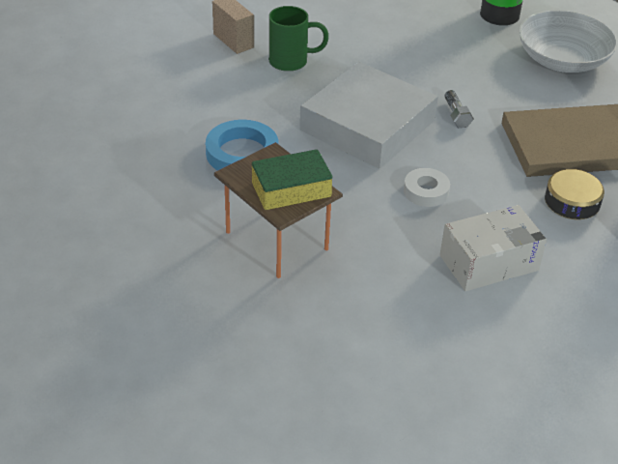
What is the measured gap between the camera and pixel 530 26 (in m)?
1.92

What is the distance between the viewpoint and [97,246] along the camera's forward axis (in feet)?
4.96

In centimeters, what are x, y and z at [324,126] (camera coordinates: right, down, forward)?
(2.6, -16.9, 168.2)

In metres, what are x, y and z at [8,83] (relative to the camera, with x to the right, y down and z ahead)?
(-0.515, -0.254, 1.798)

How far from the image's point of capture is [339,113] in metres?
1.68

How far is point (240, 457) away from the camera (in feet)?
4.11

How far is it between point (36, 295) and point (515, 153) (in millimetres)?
784

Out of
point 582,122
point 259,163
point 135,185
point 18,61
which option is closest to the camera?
point 259,163

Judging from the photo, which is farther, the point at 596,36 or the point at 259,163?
the point at 596,36

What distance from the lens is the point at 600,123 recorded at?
1.72 metres

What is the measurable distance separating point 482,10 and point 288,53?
416 millimetres

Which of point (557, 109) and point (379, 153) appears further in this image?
point (557, 109)

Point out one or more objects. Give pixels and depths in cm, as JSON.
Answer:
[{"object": "box", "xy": [233, 24], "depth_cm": 185.1}]

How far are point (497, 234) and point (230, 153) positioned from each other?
462mm

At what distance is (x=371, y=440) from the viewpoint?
4.192 ft

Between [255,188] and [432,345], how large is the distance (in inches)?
12.60

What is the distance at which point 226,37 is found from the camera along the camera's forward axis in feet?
6.20

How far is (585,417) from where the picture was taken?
131.3 centimetres
